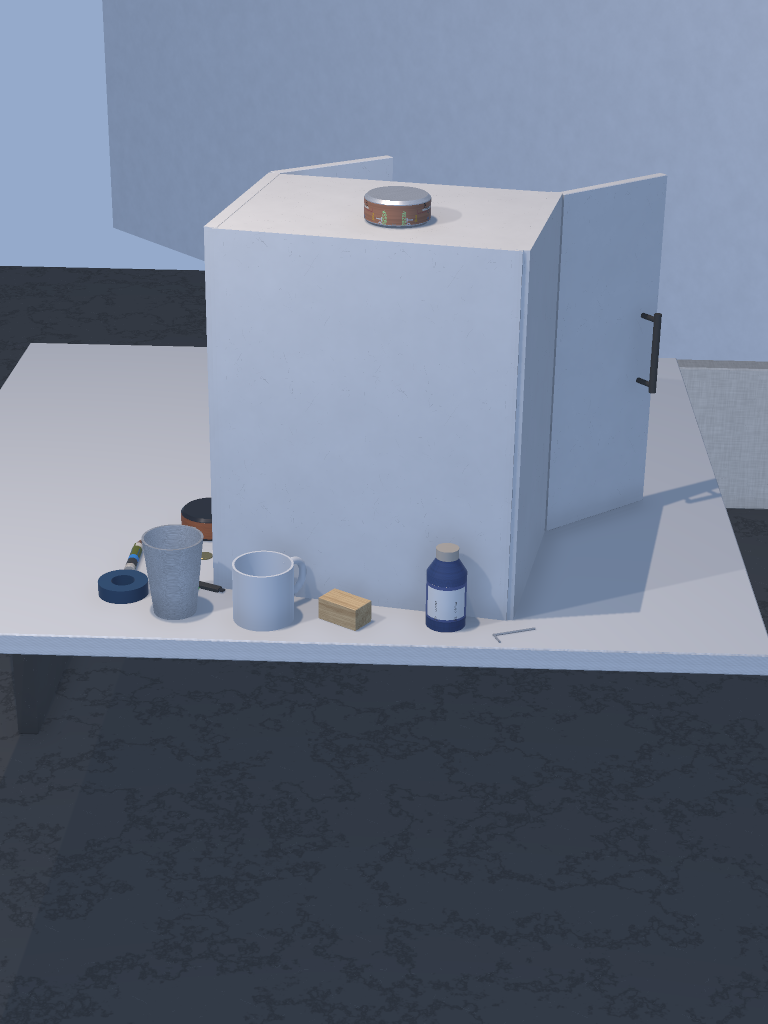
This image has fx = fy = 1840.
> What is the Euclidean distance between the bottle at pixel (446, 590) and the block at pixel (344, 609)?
0.14 meters
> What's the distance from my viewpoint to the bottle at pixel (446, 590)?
2.37 meters
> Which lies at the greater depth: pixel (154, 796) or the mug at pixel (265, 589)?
pixel (154, 796)
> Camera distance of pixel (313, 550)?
2.45 meters
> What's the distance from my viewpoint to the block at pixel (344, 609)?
2.39 meters
